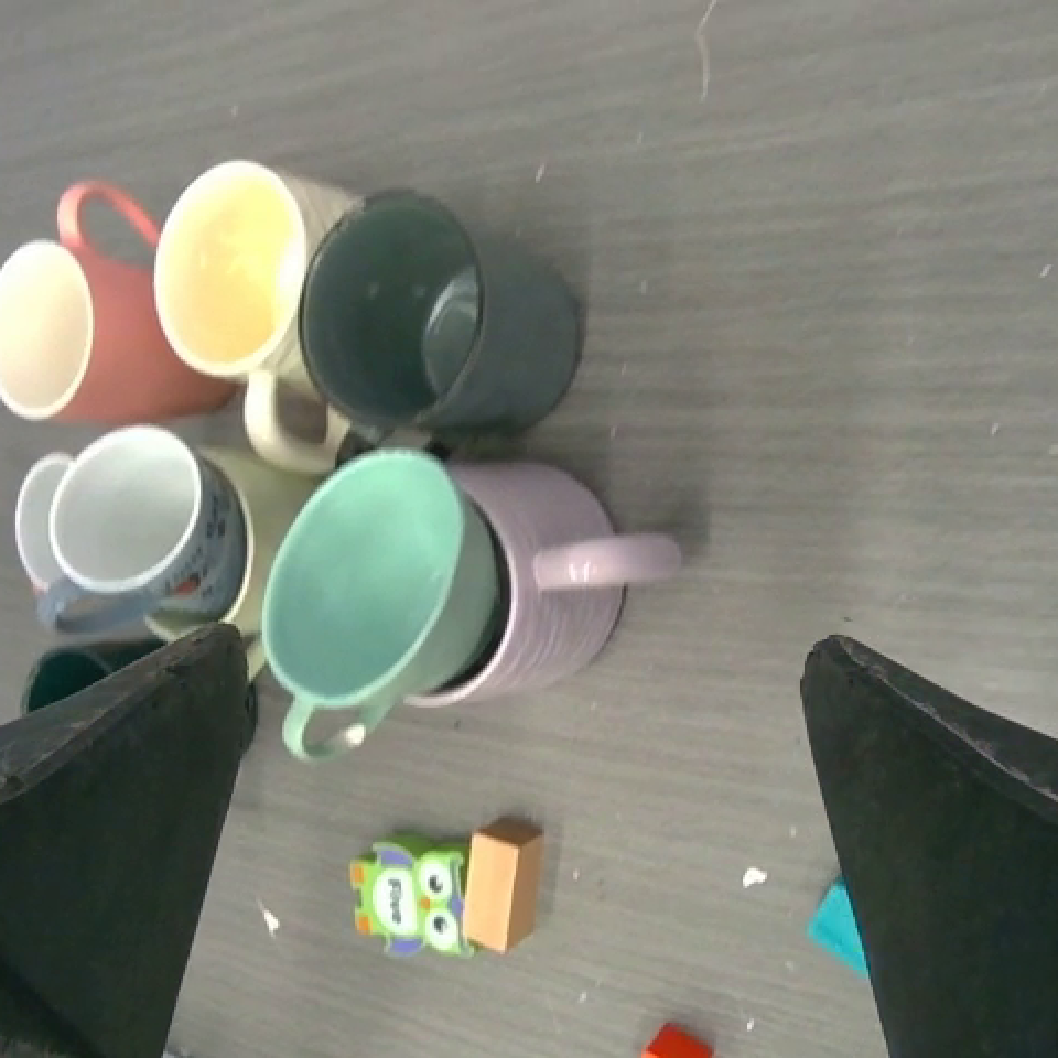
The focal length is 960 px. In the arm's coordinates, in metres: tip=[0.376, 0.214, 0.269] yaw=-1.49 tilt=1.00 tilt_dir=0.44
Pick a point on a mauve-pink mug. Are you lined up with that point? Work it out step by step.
Mauve-pink mug: at (576, 563)
Spot straight below the gripper: (845, 606)
Offset right in the picture ≈ -0.078 m
Offset up in the picture ≈ 0.016 m
Picture right, in the arm's axes = (cos(yaw), sin(yaw)) = (cos(-1.49), sin(-1.49)) = (0.081, -0.997)
Picture up, in the arm's axes = (-sin(yaw), cos(yaw)) = (0.997, 0.081)
Move = offset right × picture right + offset up × picture up = -0.078 × (0.081, -0.997) + 0.016 × (0.997, 0.081) = (0.010, 0.079) m
Goal = tip + move = (0.376, 0.214) + (0.010, 0.079) = (0.386, 0.293) m
Length of the move = √(0.010² + 0.079²) = 0.080 m
Lined up (within 0.02 m)? 0.080 ≥ 0.02, so no
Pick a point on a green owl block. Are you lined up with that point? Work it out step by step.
Green owl block: at (413, 871)
Spot straight below the gripper: (845, 606)
Offset right in the picture ≈ -0.198 m
Offset up in the picture ≈ -0.130 m
Picture right, in the arm's axes = (cos(yaw), sin(yaw)) = (cos(-1.49), sin(-1.49)) = (0.081, -0.997)
Picture up, in the arm's axes = (-sin(yaw), cos(yaw)) = (0.997, 0.081)
Move = offset right × picture right + offset up × picture up = -0.198 × (0.081, -0.997) + (-0.130) × (0.997, 0.081) = (-0.146, 0.187) m
Goal = tip + move = (0.376, 0.214) + (-0.146, 0.187) = (0.230, 0.401) m
Length of the move = √((-0.146)² + 0.187²) = 0.237 m
Lined up (within 0.02 m)? 0.237 ≥ 0.02, so no
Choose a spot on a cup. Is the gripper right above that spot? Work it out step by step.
Cup: at (76, 351)
Spot straight below the gripper: (845, 606)
Offset right in the picture ≈ -0.331 m
Offset up in the picture ≈ 0.116 m
Picture right, in the arm's axes = (cos(yaw), sin(yaw)) = (cos(-1.49), sin(-1.49)) = (0.081, -0.997)
Picture up, in the arm's axes = (-sin(yaw), cos(yaw)) = (0.997, 0.081)
Move = offset right × picture right + offset up × picture up = -0.331 × (0.081, -0.997) + 0.116 × (0.997, 0.081) = (0.089, 0.339) m
Goal = tip + move = (0.376, 0.214) + (0.089, 0.339) = (0.465, 0.553) m
Length of the move = √(0.089² + 0.339²) = 0.350 m
Lined up (within 0.02 m)? 0.350 ≥ 0.02, so no
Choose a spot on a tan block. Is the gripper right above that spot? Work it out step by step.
Tan block: at (503, 847)
Spot straight below the gripper: (845, 606)
Offset right in the picture ≈ -0.144 m
Offset up in the picture ≈ -0.110 m
Picture right, in the arm's axes = (cos(yaw), sin(yaw)) = (cos(-1.49), sin(-1.49)) = (0.081, -0.997)
Picture up, in the arm's axes = (-sin(yaw), cos(yaw)) = (0.997, 0.081)
Move = offset right × picture right + offset up × picture up = -0.144 × (0.081, -0.997) + (-0.110) × (0.997, 0.081) = (-0.121, 0.135) m
Goal = tip + move = (0.376, 0.214) + (-0.121, 0.135) = (0.255, 0.349) m
Length of the move = √((-0.121)² + 0.135²) = 0.181 m
Lined up (within 0.02 m)? 0.181 ≥ 0.02, so no
